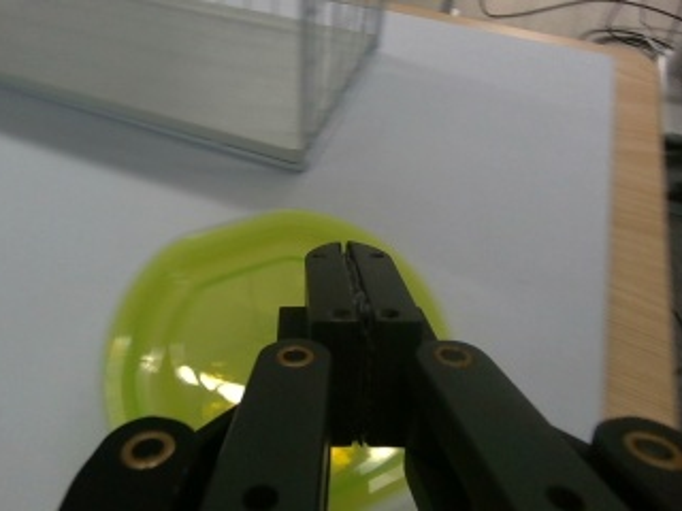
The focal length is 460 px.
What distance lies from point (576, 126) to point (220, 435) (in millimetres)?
326

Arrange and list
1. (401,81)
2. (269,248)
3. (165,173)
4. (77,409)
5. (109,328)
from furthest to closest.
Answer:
1. (401,81)
2. (165,173)
3. (269,248)
4. (109,328)
5. (77,409)

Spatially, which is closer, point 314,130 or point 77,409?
point 77,409

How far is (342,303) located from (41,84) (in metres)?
0.314

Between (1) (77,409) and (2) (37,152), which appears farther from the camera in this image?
(2) (37,152)

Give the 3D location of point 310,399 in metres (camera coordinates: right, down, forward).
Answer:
(-0.004, 0.019, 0.061)

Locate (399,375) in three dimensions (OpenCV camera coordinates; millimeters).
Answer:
(10, 20, 78)

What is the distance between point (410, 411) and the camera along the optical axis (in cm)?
7.7

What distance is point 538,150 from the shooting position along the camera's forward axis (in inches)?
11.81

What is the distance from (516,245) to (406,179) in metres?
0.071

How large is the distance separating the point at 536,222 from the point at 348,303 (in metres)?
0.207

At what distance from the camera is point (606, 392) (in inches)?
8.16

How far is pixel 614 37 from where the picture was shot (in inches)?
67.80

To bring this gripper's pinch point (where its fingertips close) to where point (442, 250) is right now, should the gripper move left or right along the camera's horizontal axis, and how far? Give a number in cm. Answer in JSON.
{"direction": "right", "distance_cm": 5.2}

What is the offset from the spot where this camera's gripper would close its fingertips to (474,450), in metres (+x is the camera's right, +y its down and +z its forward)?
(0.015, 0.016, -0.059)

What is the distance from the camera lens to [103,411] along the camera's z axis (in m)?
0.184

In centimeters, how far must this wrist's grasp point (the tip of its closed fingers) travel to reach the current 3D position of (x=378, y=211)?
15.1

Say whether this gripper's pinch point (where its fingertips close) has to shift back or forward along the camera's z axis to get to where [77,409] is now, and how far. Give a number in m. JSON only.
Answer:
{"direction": "forward", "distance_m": 0.070}

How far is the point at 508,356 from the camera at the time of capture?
212 millimetres

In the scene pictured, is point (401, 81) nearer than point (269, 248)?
No

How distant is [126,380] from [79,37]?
0.926 ft

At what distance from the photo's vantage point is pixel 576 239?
257 mm

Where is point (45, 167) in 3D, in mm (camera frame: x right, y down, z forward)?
(-180, -54, 268)

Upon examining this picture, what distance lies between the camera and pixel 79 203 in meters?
0.251

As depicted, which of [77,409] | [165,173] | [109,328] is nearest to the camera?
[77,409]

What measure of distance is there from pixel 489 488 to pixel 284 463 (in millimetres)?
22

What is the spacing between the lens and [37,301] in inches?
8.36
